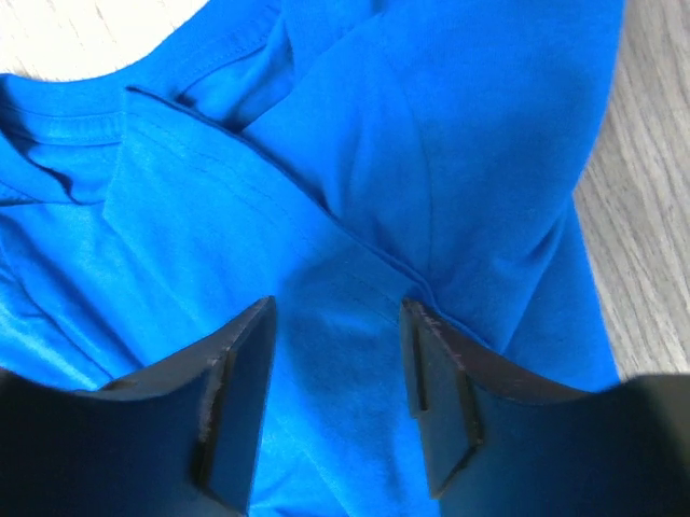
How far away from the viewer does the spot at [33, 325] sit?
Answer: Around 18.6 centimetres
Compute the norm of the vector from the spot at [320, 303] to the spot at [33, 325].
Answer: Around 13.6 centimetres
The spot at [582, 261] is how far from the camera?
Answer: Around 13.1 centimetres
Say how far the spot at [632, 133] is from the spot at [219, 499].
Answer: Around 14.2 centimetres
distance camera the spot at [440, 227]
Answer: Around 13.4 centimetres
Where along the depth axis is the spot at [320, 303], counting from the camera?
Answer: Around 14.9 centimetres
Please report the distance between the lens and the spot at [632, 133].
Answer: Around 12.1 centimetres
